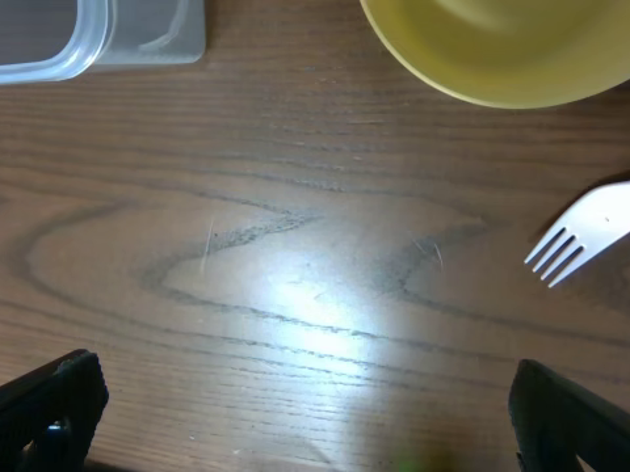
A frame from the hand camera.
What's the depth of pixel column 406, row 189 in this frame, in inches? The range from the camera to pixel column 406, row 189 is 8.2 in.
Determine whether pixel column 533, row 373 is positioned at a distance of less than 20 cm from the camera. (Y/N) Y
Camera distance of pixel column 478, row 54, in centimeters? The camera is separated from pixel column 478, row 54 by 18.1 cm.
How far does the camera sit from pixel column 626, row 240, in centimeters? Measured from the camera, pixel column 626, row 240 is 19.6 cm away.
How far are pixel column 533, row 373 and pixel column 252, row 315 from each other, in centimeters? The direct distance between pixel column 533, row 373 and pixel column 252, row 315 works out to 17.8 cm.
